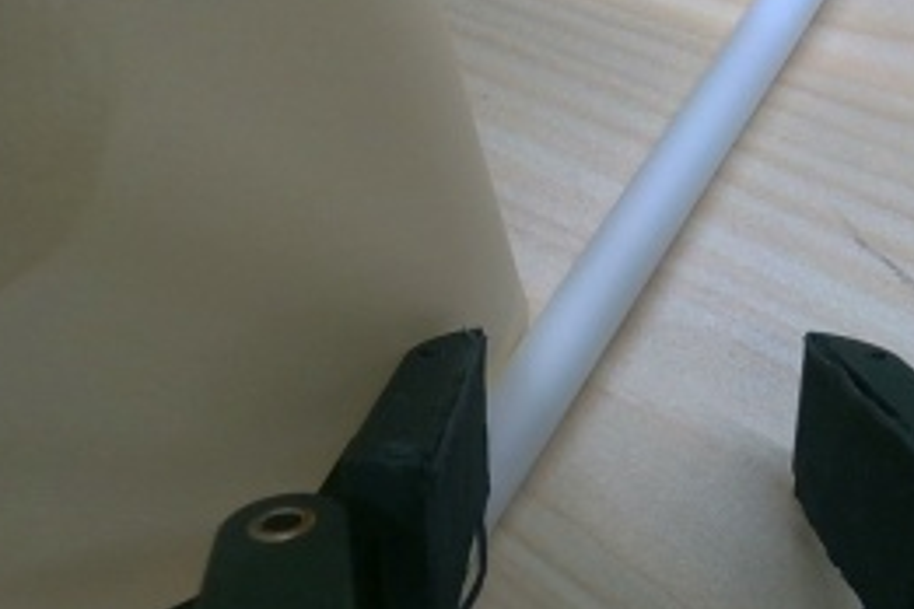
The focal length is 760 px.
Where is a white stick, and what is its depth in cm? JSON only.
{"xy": [579, 320], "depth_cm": 12.8}
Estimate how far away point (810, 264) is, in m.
0.132
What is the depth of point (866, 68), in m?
0.151
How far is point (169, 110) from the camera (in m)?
0.071
